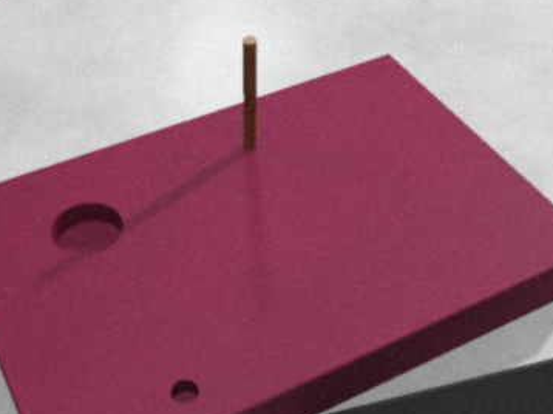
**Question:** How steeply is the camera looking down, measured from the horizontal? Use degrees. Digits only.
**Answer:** 45

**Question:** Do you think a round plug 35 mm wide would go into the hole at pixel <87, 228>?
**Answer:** No

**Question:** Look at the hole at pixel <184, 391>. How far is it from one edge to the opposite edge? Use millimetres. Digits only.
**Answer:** 7

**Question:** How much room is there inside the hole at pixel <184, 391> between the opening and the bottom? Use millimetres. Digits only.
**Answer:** 6

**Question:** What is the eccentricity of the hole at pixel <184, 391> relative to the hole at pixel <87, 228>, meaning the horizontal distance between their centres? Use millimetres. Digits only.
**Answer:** 66

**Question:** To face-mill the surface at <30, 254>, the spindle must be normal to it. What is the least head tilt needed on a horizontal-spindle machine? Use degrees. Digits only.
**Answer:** 90

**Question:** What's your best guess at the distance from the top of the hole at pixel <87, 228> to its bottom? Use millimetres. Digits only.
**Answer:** 8

